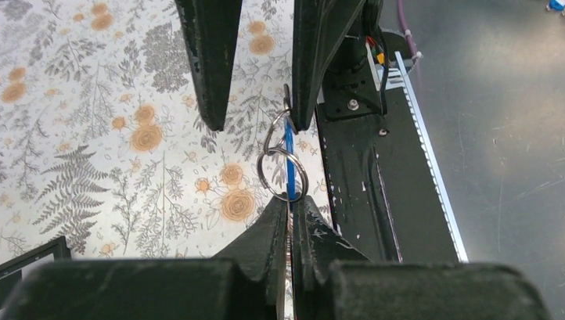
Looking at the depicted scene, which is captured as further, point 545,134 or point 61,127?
point 61,127

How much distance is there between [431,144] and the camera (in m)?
0.402

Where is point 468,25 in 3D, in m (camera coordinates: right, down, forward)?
(0.274, -0.198, 0.478)

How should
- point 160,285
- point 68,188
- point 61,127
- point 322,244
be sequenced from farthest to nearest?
point 61,127 → point 68,188 → point 322,244 → point 160,285

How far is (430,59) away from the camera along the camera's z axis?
46.0 centimetres

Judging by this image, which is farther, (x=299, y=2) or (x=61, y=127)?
(x=61, y=127)

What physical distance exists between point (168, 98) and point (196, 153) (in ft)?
0.361

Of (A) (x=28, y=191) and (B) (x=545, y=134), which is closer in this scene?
(B) (x=545, y=134)

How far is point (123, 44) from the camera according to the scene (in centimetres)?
57.0

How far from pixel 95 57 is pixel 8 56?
0.167 meters

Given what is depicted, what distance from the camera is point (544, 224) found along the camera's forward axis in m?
0.340

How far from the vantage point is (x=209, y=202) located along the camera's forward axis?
41.3cm

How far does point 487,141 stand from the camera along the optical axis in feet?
1.285

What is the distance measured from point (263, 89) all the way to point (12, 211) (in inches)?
14.33

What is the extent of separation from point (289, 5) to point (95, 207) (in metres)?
0.419

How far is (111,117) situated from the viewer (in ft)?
1.637

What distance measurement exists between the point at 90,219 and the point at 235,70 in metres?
0.278

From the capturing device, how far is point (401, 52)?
0.475m

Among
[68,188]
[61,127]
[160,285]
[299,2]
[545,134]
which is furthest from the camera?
[61,127]

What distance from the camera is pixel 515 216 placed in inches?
13.69

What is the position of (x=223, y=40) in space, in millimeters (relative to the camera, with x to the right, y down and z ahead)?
(-23, -47, 133)

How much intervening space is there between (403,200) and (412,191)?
0.053 ft

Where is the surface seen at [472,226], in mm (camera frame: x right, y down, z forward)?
(205, 72, 350)
